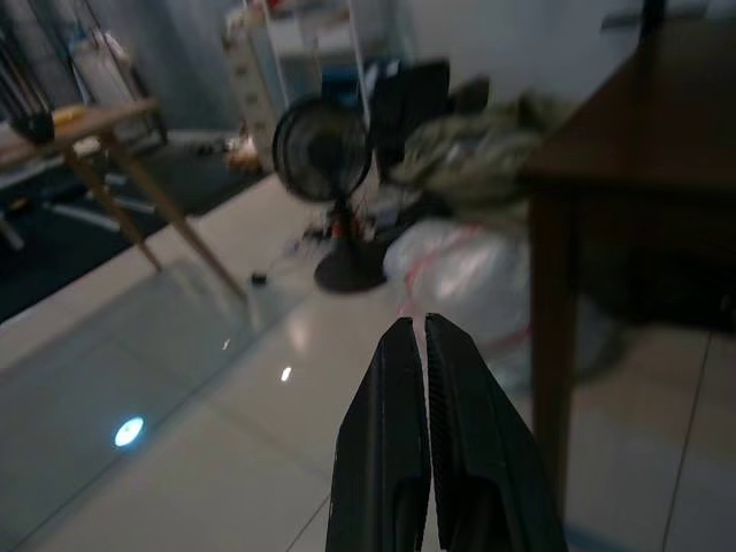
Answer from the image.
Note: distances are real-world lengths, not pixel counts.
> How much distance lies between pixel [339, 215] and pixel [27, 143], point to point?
Roughly 825 millimeters.
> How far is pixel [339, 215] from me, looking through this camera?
Roughly 1514 millimeters.
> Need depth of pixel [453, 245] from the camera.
Roughly 1136 millimeters.
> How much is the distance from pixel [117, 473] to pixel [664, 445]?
Roughly 1215 millimeters.
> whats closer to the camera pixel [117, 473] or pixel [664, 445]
Pixel [664, 445].
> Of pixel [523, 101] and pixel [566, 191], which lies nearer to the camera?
Pixel [566, 191].
